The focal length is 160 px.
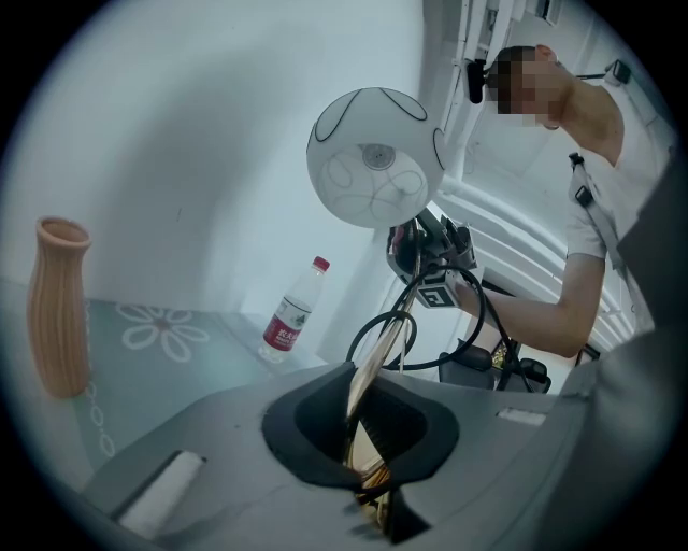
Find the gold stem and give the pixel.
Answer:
(376, 362)

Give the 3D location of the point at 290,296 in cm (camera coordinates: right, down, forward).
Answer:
(-10.0, 3.9, 28.5)

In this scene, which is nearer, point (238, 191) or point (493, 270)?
point (238, 191)

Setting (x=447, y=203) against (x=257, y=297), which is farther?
(x=447, y=203)

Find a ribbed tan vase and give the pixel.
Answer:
(59,307)

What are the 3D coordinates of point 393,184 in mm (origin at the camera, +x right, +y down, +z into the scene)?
(35, -67, 108)

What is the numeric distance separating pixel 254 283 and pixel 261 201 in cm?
21.0

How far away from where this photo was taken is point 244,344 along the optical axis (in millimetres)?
275

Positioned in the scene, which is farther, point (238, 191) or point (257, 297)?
point (257, 297)

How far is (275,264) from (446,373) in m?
1.10

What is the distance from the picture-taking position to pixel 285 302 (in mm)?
282

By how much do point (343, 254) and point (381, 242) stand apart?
65.0 centimetres

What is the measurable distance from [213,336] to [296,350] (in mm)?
198

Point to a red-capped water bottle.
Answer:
[290, 311]

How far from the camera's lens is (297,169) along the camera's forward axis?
365 mm

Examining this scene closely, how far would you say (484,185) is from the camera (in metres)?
1.35

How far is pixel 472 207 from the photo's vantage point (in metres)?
1.09

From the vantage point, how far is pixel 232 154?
0.681ft

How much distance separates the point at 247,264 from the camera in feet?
1.17

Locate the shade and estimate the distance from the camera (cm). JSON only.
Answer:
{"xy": [374, 159], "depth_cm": 10.0}

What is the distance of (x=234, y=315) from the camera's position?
35.0cm
